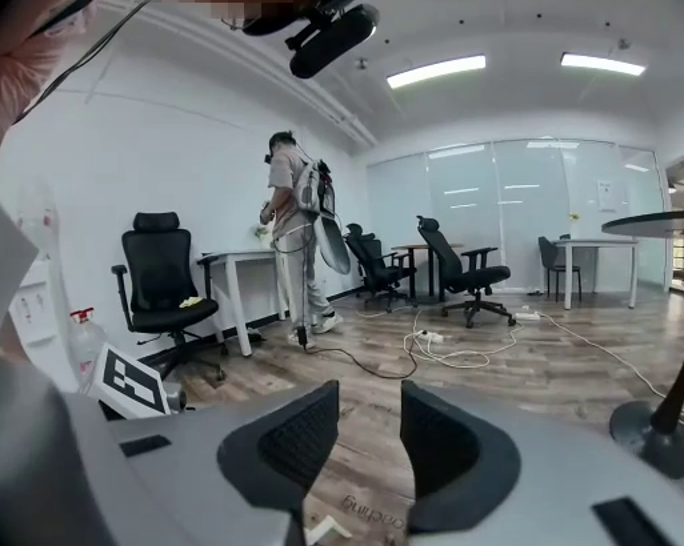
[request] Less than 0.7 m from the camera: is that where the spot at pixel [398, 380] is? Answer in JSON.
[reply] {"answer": false}
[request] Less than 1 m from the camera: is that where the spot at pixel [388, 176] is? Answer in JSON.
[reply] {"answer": false}
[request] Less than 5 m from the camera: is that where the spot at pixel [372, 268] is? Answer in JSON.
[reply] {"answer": true}
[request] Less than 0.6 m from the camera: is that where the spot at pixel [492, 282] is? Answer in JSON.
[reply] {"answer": false}
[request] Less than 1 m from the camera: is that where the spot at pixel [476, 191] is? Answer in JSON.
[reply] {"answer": false}
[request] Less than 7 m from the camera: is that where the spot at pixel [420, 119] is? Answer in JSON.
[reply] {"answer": true}
